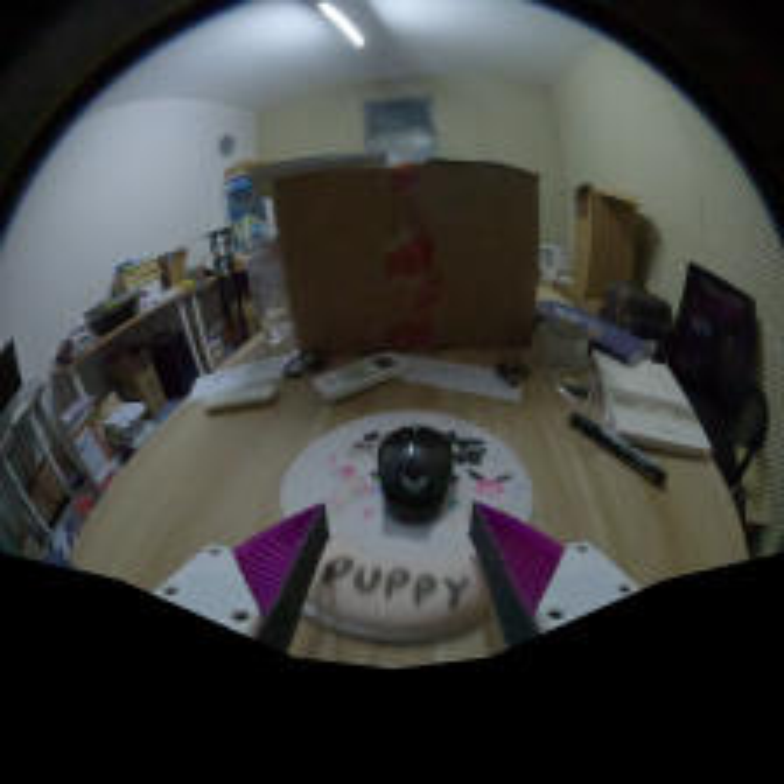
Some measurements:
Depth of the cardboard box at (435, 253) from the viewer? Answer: Approximately 17.0 inches
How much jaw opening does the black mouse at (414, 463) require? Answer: Approximately 2.3 inches
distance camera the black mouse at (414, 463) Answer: Approximately 9.6 inches
